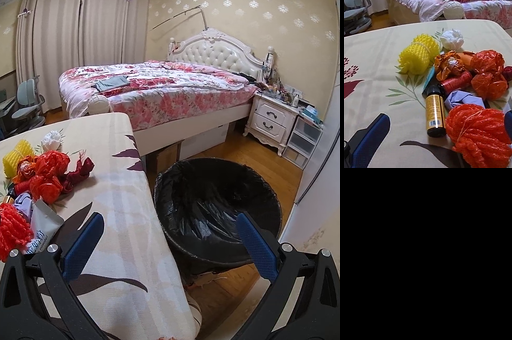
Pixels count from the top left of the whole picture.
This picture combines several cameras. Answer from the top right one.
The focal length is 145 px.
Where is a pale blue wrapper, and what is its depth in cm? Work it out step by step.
Pixel: (463, 99)
Opposite edges: (445, 100), (481, 98)
Size in pixels = sqrt((481 - 445)^2 + (100 - 98)^2) = 36 px
True size: about 4.8 cm
Distance = focal length * true size / size in pixels = 145 * 4.8 / 36 = 19.3 cm
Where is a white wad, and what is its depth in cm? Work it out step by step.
Pixel: (452, 39)
Opposite edges: (439, 39), (464, 41)
Size in pixels = sqrt((464 - 439)^2 + (41 - 39)^2) = 25 px
True size: about 4.9 cm
Distance = focal length * true size / size in pixels = 145 * 4.9 / 25 = 28.4 cm
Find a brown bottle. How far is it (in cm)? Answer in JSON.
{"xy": [435, 114], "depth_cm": 16.6}
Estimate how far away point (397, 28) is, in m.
0.412
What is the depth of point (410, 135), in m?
0.165
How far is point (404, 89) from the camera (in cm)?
22.4
